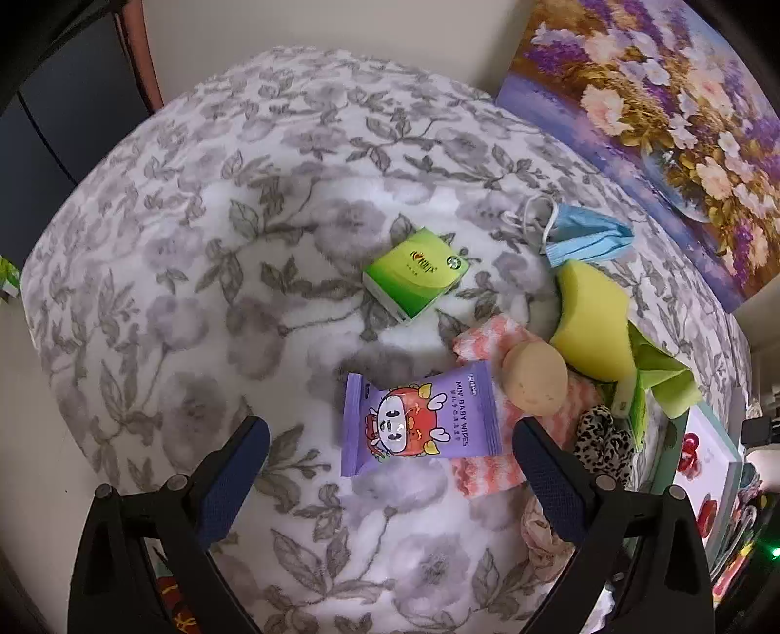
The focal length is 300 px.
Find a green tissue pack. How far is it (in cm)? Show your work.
Position in the image: (417, 272)
Endpoints: (395, 246), (436, 299)
Span in pixels = √((436 − 395)² + (299 − 246)²) = 67 px
Real span ≈ 4.8 cm
Distance from the camera = focal length × real span ÷ span in pixels = 300 × 4.8 ÷ 67 = 21.5 cm
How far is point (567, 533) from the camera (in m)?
0.06
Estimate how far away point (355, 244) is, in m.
0.23
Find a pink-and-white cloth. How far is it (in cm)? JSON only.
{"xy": [482, 468], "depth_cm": 17.4}
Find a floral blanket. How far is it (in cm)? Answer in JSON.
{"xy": [194, 243], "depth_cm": 21.7}
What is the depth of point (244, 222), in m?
0.23
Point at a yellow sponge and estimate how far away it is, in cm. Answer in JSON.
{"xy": [590, 321], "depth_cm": 18.6}
